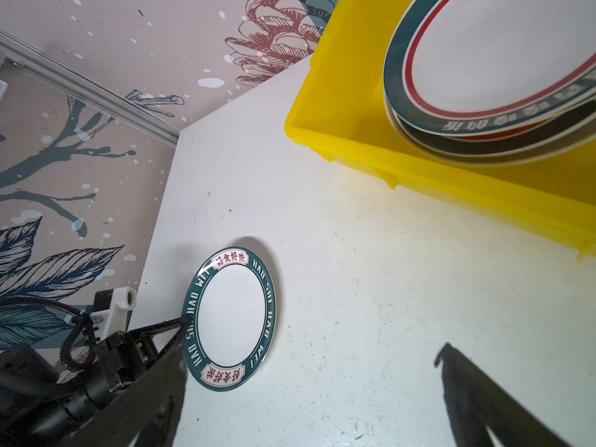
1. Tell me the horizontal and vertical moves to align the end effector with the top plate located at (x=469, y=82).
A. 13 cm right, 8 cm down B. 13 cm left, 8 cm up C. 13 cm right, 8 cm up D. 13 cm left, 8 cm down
C
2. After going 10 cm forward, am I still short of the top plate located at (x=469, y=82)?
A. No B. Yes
B
